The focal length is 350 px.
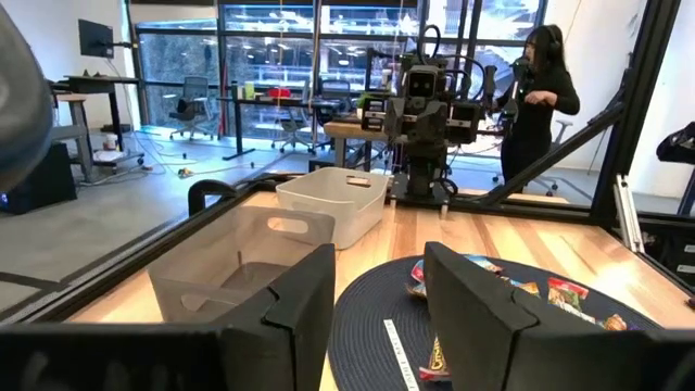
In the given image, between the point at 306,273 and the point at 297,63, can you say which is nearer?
the point at 306,273

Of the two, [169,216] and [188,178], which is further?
[188,178]

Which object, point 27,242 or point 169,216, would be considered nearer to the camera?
point 27,242

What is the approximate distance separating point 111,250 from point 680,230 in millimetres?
2679

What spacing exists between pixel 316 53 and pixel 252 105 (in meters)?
1.125

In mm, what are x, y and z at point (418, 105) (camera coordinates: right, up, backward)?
(113, 155, -582)

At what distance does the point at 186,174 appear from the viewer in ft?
12.712

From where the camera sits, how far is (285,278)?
8.0 cm

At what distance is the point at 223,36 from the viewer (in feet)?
14.624

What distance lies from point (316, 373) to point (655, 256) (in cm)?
87.1

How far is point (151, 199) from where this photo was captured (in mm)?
3148

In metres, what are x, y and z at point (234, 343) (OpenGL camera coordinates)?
(-0.013, -0.016, -0.039)

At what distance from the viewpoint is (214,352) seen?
35mm

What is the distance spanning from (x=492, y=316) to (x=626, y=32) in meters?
4.604

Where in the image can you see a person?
[538,98]

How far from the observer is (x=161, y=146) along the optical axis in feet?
15.756

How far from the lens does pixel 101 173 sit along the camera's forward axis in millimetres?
3697

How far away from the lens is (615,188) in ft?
2.169
